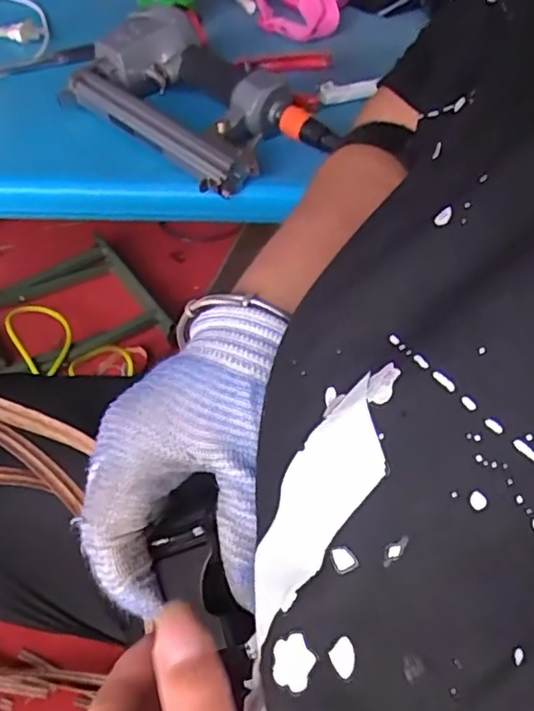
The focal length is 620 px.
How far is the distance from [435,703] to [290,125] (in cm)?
52.2

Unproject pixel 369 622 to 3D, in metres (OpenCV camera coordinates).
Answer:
(0.024, 0.063, 0.142)

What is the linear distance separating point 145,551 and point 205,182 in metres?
0.374

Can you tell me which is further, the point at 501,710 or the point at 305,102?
the point at 305,102

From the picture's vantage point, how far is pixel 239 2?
0.795m

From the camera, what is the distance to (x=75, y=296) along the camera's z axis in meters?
1.149

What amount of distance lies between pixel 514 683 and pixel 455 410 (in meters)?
0.057

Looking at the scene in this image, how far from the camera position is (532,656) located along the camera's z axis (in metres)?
0.118

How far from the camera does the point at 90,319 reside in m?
1.185

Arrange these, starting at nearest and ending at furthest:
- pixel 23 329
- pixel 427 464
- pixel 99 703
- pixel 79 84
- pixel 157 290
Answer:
1. pixel 427 464
2. pixel 99 703
3. pixel 79 84
4. pixel 23 329
5. pixel 157 290

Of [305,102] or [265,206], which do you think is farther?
[305,102]

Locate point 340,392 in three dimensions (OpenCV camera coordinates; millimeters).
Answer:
(21, 11, 176)

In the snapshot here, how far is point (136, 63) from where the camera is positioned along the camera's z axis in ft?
2.030

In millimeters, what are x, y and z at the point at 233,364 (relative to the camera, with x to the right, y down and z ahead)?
(-13, 4, 245)

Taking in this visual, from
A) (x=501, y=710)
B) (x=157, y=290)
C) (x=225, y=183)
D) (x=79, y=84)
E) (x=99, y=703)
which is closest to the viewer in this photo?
(x=501, y=710)

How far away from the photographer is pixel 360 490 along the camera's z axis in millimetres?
150

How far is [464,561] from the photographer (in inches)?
5.35

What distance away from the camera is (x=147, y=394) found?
23.7 cm

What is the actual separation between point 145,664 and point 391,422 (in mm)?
148

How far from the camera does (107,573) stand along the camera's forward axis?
22.5 cm

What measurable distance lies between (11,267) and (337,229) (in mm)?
1056

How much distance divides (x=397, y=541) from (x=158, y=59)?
0.600 m

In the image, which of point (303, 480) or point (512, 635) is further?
point (303, 480)
